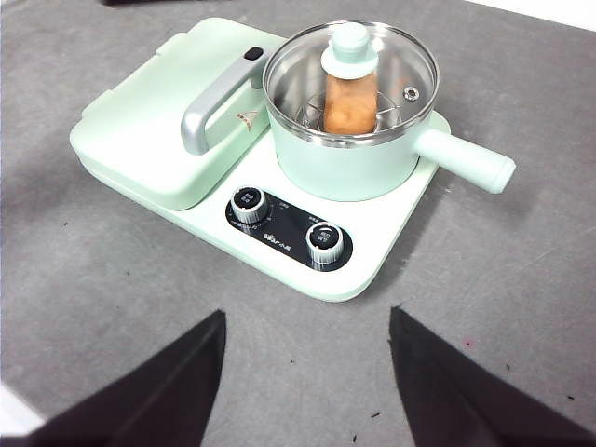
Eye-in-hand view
> Does the lid at (294, 76) have a width larger than 5 centimetres?
[A] No
[B] Yes
B
> What size is the lid at (294, 76) along its longest edge?
[A] 15.5 centimetres
[B] 33.3 centimetres
[C] 71.5 centimetres
A
